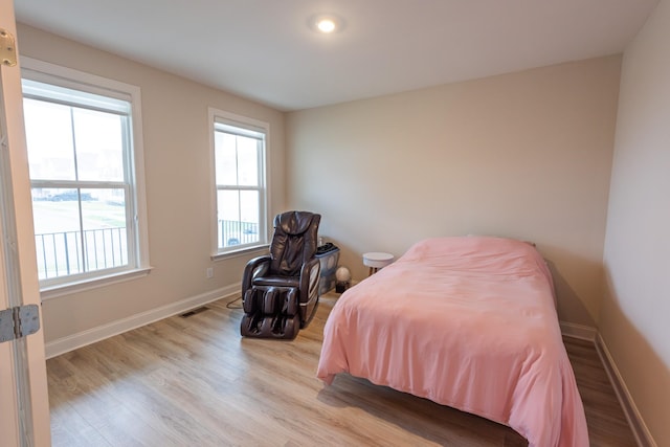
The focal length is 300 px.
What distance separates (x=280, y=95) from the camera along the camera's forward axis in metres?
3.71

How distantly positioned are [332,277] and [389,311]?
2252 millimetres

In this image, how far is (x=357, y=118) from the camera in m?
3.90

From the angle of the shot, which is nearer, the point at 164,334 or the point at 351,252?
the point at 164,334

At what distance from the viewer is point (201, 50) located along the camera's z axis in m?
2.54

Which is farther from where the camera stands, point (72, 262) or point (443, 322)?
point (72, 262)

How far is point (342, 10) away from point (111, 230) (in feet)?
8.88

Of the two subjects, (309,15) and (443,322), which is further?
(309,15)

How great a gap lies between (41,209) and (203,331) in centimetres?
162

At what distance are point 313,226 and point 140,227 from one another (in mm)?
1694

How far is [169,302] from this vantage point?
10.4 feet

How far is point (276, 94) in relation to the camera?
12.1 ft

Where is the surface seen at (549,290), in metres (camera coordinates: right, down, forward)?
(1.54, 0.48, 2.16)

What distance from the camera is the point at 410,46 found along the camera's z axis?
7.93ft

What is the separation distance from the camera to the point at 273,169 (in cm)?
439

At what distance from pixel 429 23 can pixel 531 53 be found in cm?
110

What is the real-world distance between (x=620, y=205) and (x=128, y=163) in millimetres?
4173

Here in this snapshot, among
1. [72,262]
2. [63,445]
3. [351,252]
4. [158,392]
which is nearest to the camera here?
[63,445]

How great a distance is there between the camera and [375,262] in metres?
3.48

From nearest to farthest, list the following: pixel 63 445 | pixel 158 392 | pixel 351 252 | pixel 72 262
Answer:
pixel 63 445
pixel 158 392
pixel 72 262
pixel 351 252

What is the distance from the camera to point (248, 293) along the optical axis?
9.06 feet

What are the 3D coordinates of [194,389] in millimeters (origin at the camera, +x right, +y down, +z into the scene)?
(-953, 1126, 2035)

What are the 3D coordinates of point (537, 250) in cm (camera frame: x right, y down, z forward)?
(195, 26, 290)
